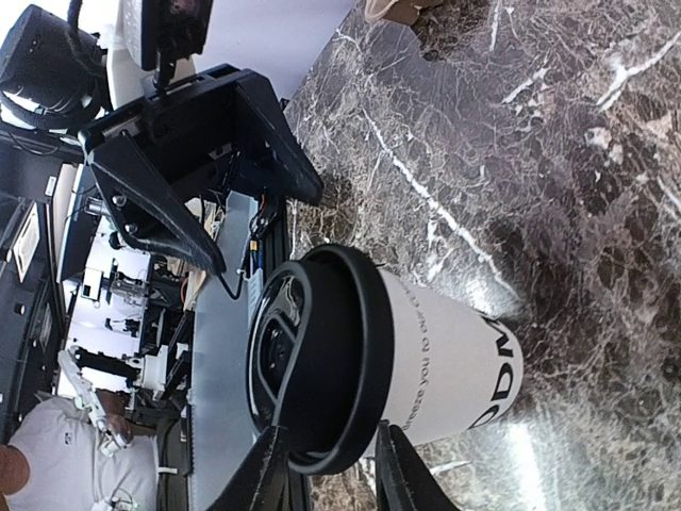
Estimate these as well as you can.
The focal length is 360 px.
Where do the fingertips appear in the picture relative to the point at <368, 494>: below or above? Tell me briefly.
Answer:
In the picture, the fingertips are above the point at <368, 494>.
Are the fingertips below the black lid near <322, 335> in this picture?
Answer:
Yep.
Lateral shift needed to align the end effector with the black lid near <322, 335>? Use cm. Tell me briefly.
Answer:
0.3cm to the left or so.
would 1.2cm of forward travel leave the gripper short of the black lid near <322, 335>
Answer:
Yep
